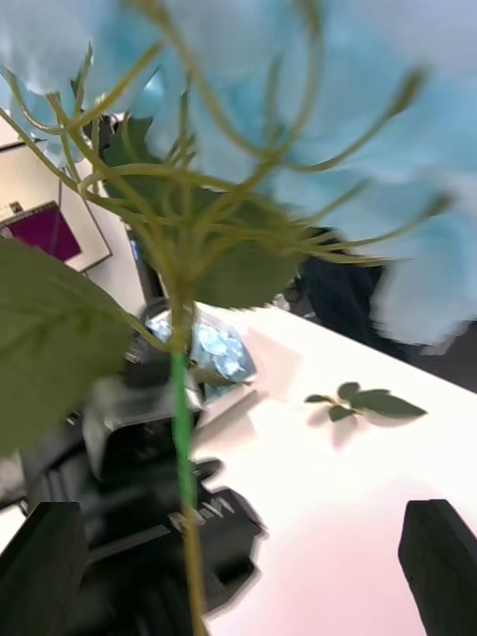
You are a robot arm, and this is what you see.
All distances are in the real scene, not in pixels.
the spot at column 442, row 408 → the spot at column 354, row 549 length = 215mm
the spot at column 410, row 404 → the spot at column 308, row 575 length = 251mm
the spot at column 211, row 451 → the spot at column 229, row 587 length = 399mm
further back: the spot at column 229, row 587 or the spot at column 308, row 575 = the spot at column 308, row 575
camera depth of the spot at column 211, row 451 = 589mm
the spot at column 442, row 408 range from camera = 498mm
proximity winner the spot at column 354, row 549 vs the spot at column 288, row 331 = the spot at column 354, row 549
